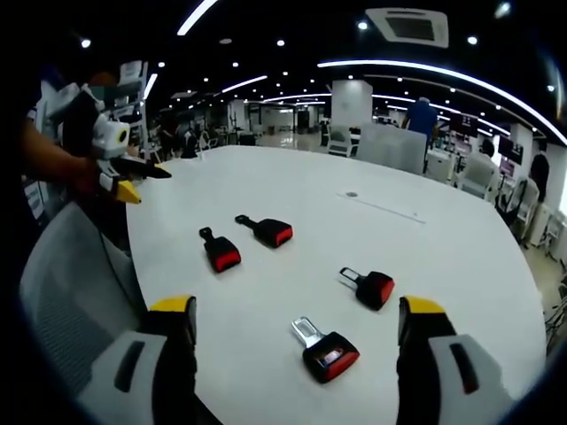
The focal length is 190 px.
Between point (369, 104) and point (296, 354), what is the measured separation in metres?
6.317

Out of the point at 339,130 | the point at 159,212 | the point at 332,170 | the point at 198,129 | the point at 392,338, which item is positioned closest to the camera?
the point at 392,338

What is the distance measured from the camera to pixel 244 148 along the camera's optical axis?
1.509m

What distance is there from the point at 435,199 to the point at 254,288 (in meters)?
0.719

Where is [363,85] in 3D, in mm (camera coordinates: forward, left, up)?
(4259, -2217, 3957)

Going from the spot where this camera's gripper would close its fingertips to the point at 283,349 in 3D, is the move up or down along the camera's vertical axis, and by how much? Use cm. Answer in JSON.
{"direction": "down", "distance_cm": 9.4}

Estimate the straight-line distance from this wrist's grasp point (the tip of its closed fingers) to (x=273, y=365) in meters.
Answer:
0.113

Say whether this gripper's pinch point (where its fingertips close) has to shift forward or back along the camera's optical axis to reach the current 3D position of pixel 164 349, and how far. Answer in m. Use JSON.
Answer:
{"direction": "back", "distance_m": 0.074}

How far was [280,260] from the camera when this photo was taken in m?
0.321

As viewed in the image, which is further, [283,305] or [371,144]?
[371,144]

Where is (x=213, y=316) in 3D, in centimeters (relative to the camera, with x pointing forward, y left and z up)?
(21.5, 10.4, -13.6)

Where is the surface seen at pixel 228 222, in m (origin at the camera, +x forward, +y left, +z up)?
(0.432, 0.148, -0.013)

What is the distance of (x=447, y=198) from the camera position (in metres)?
0.586

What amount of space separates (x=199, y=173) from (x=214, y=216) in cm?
51.5

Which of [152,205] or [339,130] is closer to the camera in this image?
[152,205]

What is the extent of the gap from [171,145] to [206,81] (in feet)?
8.389

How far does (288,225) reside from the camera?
1.191 feet

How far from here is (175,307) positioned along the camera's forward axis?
0.272 feet

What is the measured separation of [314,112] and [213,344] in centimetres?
662.1

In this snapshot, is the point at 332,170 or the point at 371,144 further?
the point at 371,144

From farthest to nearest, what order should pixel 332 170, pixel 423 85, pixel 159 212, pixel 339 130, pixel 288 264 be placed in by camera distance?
pixel 423 85 → pixel 339 130 → pixel 332 170 → pixel 159 212 → pixel 288 264

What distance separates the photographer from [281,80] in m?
5.011

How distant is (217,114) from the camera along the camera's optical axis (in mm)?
5617

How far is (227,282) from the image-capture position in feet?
0.890

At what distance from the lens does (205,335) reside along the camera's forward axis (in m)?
0.187

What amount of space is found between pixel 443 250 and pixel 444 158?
8.164ft

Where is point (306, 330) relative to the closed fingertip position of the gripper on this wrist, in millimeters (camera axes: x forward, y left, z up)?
(75, -16, -79)
